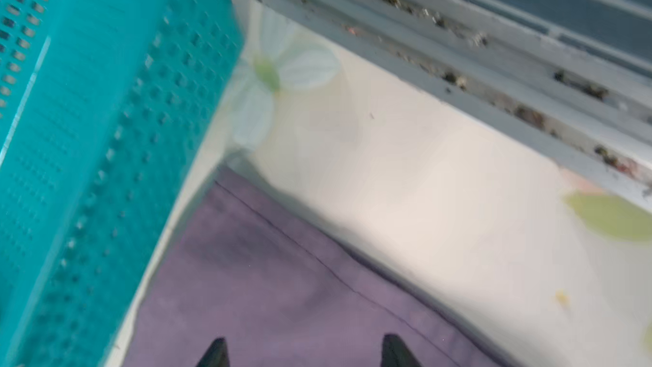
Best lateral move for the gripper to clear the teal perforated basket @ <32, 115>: right.
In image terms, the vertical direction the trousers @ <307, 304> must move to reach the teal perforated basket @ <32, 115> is up.
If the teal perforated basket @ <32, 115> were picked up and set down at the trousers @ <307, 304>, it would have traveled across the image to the right.
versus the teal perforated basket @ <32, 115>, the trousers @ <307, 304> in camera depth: closer
